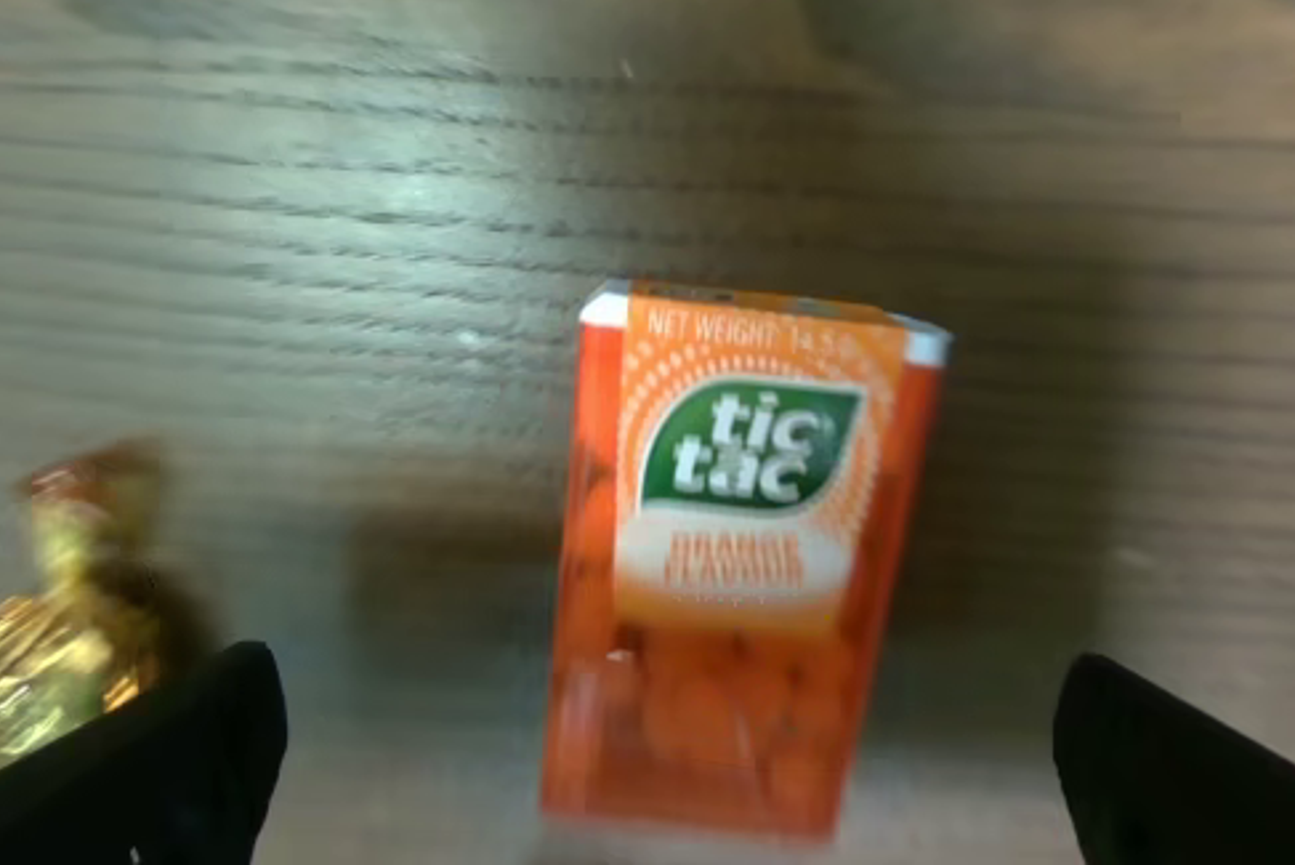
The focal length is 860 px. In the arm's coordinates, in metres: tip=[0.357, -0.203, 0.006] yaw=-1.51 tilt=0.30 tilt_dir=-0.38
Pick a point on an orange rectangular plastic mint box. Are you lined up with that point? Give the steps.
Orange rectangular plastic mint box: pixel (737, 560)
Spot straight below the gripper: (652, 699)
Error right in the picture ≈ 0.009 m
Error up in the picture ≈ 0.017 m
Picture right, in the arm's axes = (cos(yaw), sin(yaw)) = (cos(-1.51), sin(-1.51)) = (0.061, -0.998)
Picture up, in the arm's axes = (-sin(yaw), cos(yaw)) = (0.998, 0.061)
Move = error right × picture right + error up × picture up = 0.009 × (0.061, -0.998) + 0.017 × (0.998, 0.061) = (0.018, -0.008) m
Target = tip + move = (0.357, -0.203) + (0.018, -0.008) = (0.375, -0.211) m
Length of the move = √(0.018² + (-0.008)²) = 0.01970 m
Lined up (within 0.02 m)? 0.01970 < 0.02, so yes
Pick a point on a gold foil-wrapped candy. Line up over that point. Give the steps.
Gold foil-wrapped candy: pixel (73, 610)
Spot straight below the gripper: (652, 699)
Error right in the picture ≈ -0.069 m
Error up in the picture ≈ 0.008 m
Picture right, in the arm's axes = (cos(yaw), sin(yaw)) = (cos(-1.51), sin(-1.51)) = (0.061, -0.998)
Picture up, in the arm's axes = (-sin(yaw), cos(yaw)) = (0.998, 0.061)
Move = error right × picture right + error up × picture up = -0.069 × (0.061, -0.998) + 0.008 × (0.998, 0.061) = (0.004, 0.069) m
Target = tip + move = (0.357, -0.203) + (0.004, 0.069) = (0.361, -0.134) m
Length of the move = √(0.004² + 0.069²) = 0.069 m
Lined up already (within 0.02 m)? 0.069 ≥ 0.02, so no
